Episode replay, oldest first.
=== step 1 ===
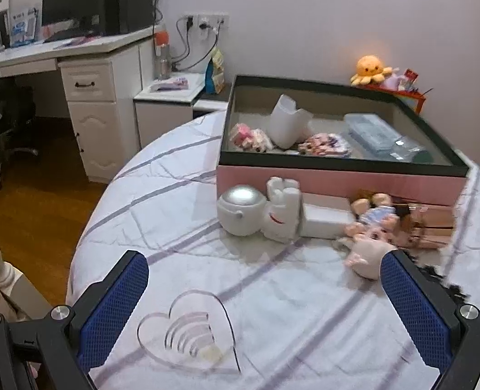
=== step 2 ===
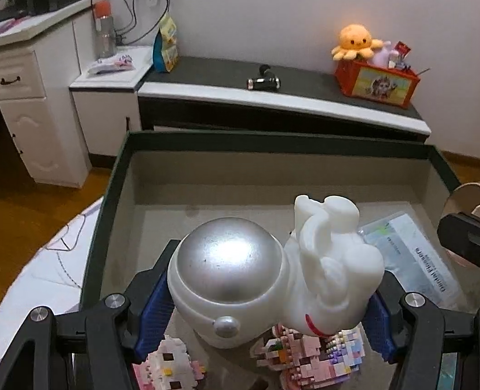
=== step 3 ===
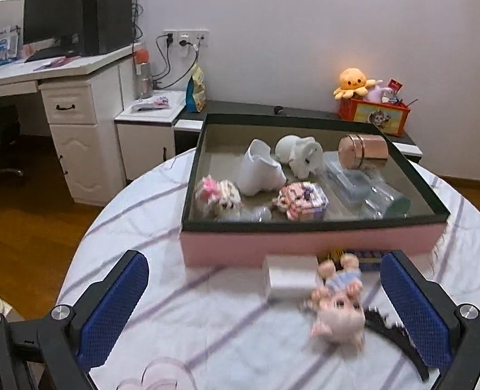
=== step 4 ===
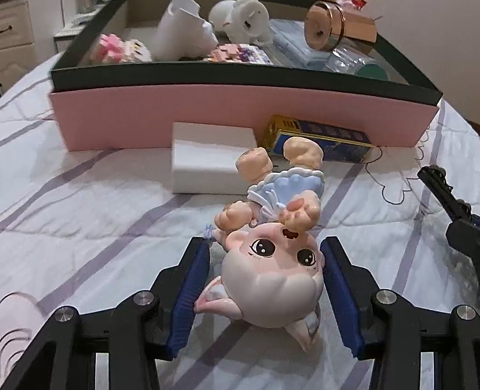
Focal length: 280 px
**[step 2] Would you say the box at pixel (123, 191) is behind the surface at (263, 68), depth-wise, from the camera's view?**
Nope.

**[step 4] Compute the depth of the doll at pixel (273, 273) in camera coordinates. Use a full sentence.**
Relative to the camera, the doll at pixel (273, 273) sits at a depth of 8.9 cm.

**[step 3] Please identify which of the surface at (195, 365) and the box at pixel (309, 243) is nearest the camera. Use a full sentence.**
In the depth comparison of the surface at (195, 365) and the box at pixel (309, 243), the closer one is the surface at (195, 365).

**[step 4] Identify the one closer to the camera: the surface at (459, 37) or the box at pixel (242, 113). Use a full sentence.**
Between the surface at (459, 37) and the box at pixel (242, 113), the lens is nearest to the box at pixel (242, 113).

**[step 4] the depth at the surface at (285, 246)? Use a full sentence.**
Seen from the camera, the surface at (285, 246) lies at a depth of 9.6 cm.

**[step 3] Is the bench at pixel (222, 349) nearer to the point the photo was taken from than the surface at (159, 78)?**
Yep.

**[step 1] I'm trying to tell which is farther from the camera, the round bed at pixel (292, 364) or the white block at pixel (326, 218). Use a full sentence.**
Comparing the round bed at pixel (292, 364) with the white block at pixel (326, 218), the object at greater depth is the white block.

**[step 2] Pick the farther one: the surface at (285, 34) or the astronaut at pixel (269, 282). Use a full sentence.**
Measured from the camera, the farther of the surface at (285, 34) and the astronaut at pixel (269, 282) is the surface at (285, 34).

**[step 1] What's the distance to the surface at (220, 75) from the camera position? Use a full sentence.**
As far as I can tell, the surface at (220, 75) is 132.5 cm from the camera.

